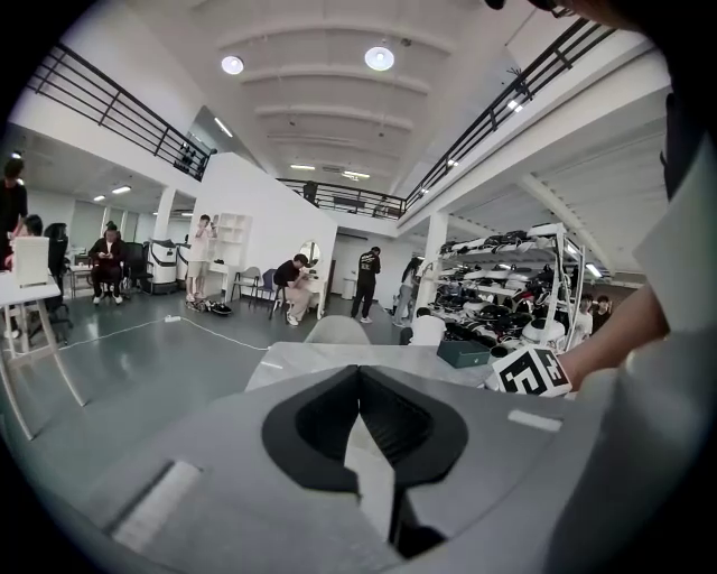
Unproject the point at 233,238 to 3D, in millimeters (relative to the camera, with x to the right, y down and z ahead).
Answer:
(-2809, -1008, 3329)

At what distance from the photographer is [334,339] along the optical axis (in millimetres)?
927

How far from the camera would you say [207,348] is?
1.453 metres

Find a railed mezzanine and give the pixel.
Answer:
[124,111]

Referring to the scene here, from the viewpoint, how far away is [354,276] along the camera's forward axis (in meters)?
5.582

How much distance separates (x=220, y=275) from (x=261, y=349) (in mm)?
2734

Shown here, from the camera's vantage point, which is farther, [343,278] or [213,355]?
[343,278]

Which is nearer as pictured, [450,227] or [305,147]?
[450,227]

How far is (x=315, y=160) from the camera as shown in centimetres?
691.6

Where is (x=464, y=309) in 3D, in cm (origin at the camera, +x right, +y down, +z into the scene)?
(139.4, 35.9, 195.9)

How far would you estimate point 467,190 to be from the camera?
1.889 metres

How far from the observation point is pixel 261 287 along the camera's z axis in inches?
129.39

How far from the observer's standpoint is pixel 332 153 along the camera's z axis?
630.5 centimetres

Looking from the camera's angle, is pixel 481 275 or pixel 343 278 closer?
pixel 481 275

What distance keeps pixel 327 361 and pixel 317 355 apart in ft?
0.170

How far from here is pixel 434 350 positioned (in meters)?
0.831

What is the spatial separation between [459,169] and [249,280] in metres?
4.469

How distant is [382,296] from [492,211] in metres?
4.001
